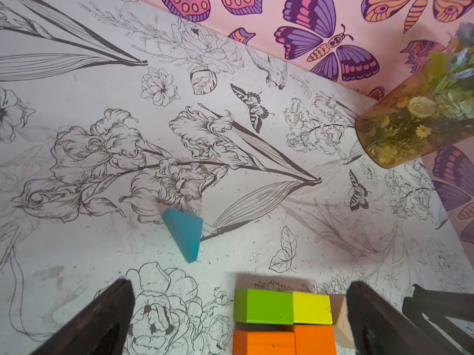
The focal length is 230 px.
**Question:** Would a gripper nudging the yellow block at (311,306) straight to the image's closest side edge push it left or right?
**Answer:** Right

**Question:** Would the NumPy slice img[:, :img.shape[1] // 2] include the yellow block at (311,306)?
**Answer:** No

